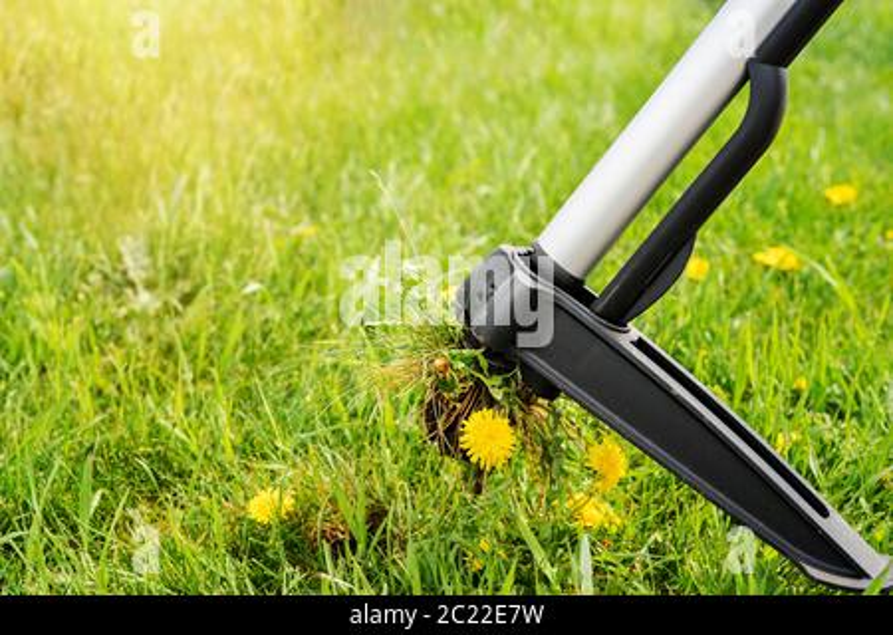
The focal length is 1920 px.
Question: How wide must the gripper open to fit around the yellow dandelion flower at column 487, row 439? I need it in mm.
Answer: 34 mm

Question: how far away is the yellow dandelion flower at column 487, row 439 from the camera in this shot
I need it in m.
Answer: 1.103 m

